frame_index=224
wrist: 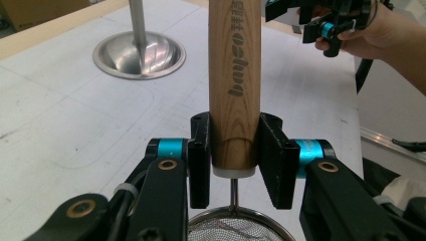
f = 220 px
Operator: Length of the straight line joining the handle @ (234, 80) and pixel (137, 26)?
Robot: 11.9 inches
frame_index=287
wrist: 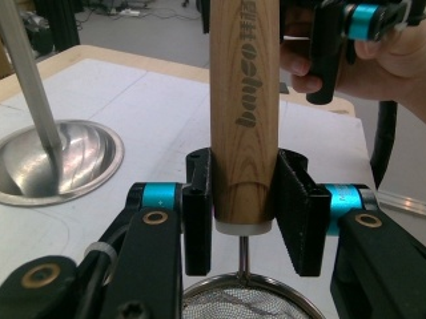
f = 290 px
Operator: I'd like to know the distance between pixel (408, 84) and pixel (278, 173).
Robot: 8.7 inches
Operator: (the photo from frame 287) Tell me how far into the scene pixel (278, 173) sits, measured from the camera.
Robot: 3.5 inches
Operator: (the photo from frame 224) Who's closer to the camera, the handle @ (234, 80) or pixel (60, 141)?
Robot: the handle @ (234, 80)
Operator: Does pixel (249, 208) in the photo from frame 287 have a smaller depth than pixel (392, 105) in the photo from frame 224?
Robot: yep
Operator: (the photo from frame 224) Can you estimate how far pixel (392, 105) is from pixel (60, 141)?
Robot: 66.7 inches
